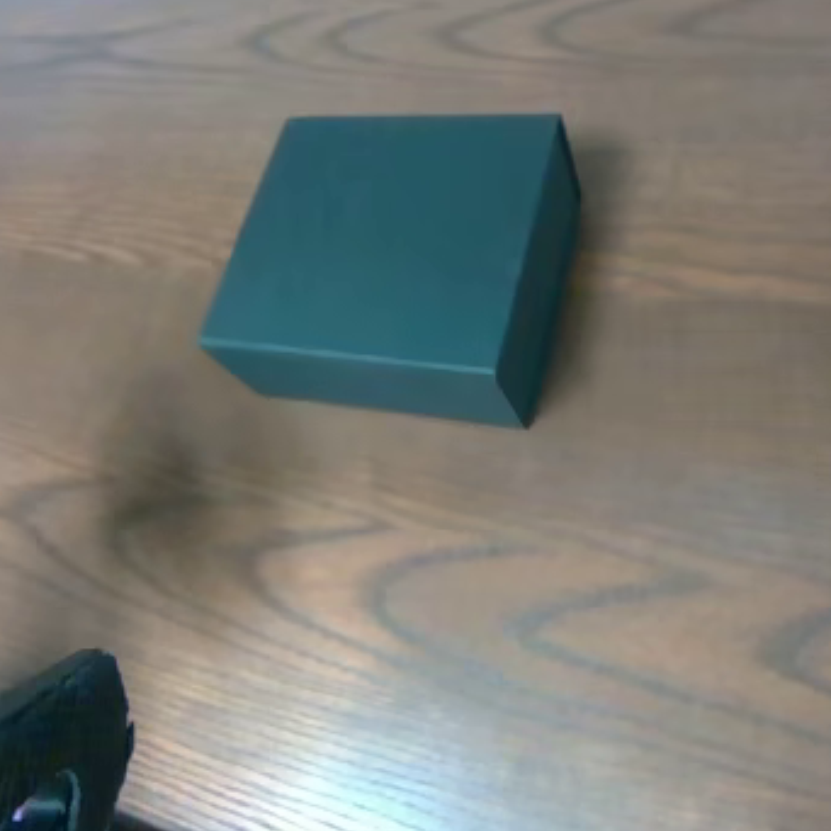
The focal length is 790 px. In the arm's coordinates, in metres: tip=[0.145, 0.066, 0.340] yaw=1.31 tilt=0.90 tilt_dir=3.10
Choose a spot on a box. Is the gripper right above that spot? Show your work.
Box: pixel (387, 300)
Spot straight below the gripper: (681, 772)
Offset right in the picture: about -0.142 m
Offset up in the picture: about 0.253 m
Picture right, in the arm's axes = (cos(yaw), sin(yaw)) = (cos(1.31), sin(1.31)) = (0.258, 0.966)
Picture up, in the arm's axes = (-sin(yaw), cos(yaw)) = (-0.966, 0.258)
Move = offset right * picture right + offset up * picture up = -0.142 * (0.258, 0.966) + 0.253 * (-0.966, 0.258) = (-0.281, -0.072) m
Target = tip + move = (0.145, 0.066) + (-0.281, -0.072) = (-0.136, -0.006) m
Length of the move = sqrt((-0.281)^2 + (-0.072)^2) = 0.290 m
Lined up (within 0.02 m)? 0.290 >= 0.02, so no
